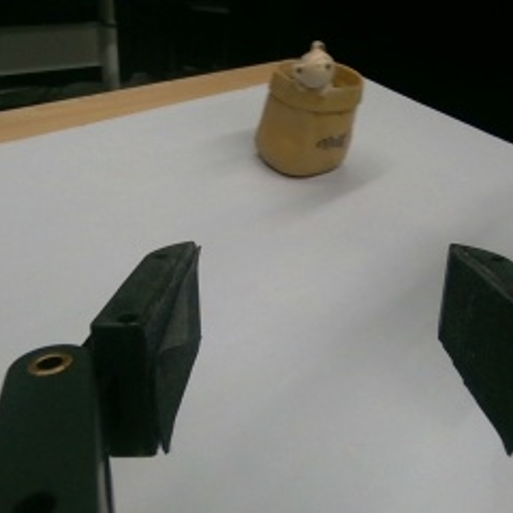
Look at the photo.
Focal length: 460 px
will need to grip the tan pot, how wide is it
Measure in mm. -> 76 mm
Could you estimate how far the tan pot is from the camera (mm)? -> 364 mm
